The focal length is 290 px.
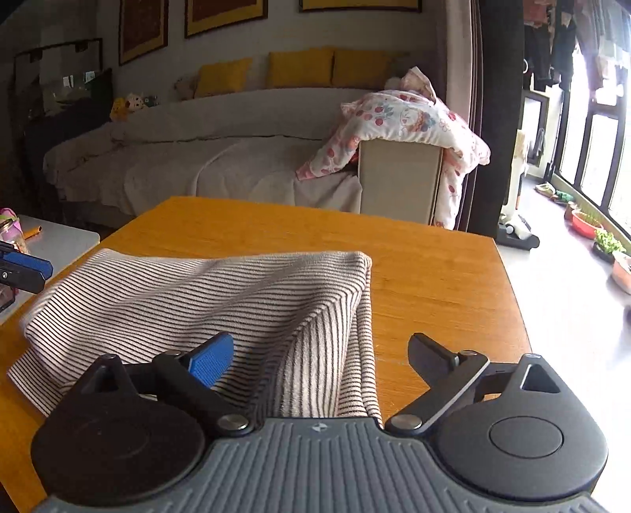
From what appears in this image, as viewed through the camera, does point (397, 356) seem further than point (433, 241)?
No

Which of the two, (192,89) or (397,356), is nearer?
(397,356)

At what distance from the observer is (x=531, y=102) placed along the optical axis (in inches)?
34.81

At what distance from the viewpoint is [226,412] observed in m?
0.061

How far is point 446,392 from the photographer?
70 millimetres

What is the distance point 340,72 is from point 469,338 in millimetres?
1625

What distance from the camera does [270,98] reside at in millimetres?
1535

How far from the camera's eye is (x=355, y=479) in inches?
1.66

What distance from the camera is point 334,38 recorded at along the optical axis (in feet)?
4.305

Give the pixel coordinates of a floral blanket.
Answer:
[414,115]

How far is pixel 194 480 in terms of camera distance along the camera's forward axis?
1.53 inches

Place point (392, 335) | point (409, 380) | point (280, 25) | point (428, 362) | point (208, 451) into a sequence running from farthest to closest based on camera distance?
point (280, 25), point (392, 335), point (409, 380), point (428, 362), point (208, 451)

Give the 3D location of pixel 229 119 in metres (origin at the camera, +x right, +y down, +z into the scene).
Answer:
(-0.580, -0.954, 1.665)

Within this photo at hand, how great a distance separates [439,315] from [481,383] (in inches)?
8.27

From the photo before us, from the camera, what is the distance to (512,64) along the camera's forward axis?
30.58 inches

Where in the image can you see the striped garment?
[197, 292]

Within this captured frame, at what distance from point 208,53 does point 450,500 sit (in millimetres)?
2419

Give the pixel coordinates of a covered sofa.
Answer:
(178, 166)

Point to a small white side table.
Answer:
[59, 241]

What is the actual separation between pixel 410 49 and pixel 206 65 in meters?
1.432

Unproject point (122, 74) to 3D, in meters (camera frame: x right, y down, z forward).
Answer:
(-1.967, -1.935, 1.973)
